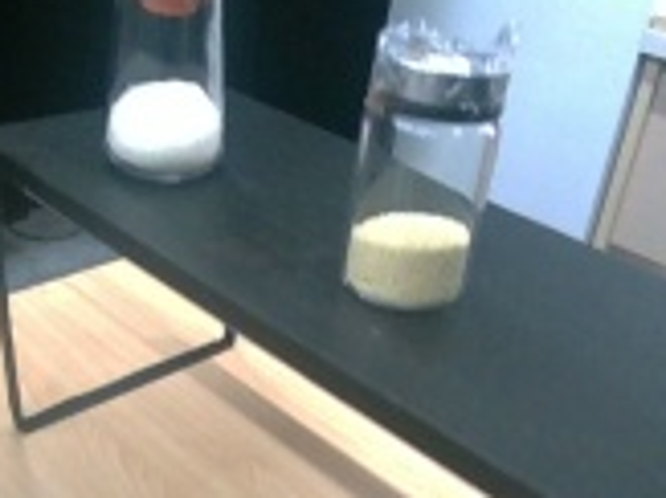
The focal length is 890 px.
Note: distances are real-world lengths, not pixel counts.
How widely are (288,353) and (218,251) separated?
85 millimetres

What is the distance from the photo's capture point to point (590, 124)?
69.81 inches

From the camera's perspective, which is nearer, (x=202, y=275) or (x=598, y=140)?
(x=202, y=275)

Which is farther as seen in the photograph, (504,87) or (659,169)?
(659,169)

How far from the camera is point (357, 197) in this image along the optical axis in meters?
0.394

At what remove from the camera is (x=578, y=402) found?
0.346 metres

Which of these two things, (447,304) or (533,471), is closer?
(533,471)

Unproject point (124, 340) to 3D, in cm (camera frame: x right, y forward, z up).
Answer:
(-18.0, 75.8, -8.0)

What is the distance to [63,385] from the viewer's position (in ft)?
2.257

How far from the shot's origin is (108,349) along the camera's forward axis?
0.741m

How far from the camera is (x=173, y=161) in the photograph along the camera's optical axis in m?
0.496

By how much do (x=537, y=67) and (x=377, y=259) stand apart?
153.4 centimetres

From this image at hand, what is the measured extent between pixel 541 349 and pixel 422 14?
1.719m

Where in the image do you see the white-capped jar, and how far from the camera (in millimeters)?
(169, 38), 470 millimeters

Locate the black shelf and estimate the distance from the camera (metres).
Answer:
[569,397], 0.349 metres

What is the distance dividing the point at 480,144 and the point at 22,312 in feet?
1.772

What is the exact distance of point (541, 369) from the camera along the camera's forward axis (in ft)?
1.202

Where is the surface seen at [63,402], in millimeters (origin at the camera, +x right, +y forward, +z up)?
(-201, 649, -115)

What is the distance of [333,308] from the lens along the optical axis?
392 millimetres
